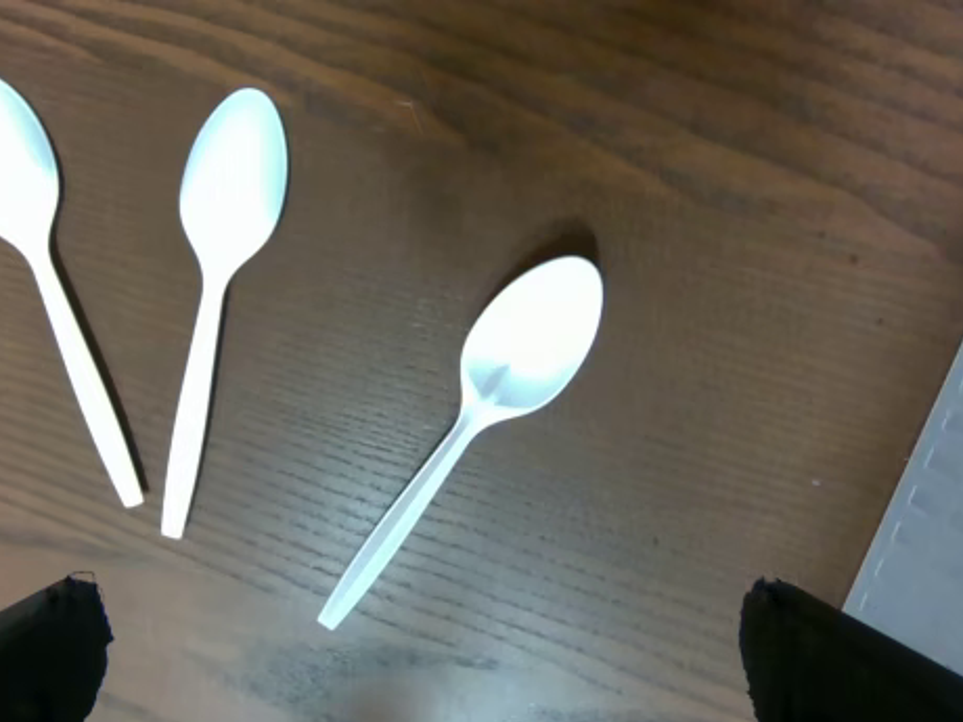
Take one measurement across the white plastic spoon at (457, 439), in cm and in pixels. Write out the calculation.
True span ~ 16.9 cm
Opposite edges: (323, 625), (588, 261)
Span in pixels = sqrt((588 - 323)**2 + (625 - 261)**2) = 450 px
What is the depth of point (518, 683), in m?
0.26
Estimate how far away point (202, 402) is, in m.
0.26
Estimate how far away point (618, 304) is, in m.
0.23
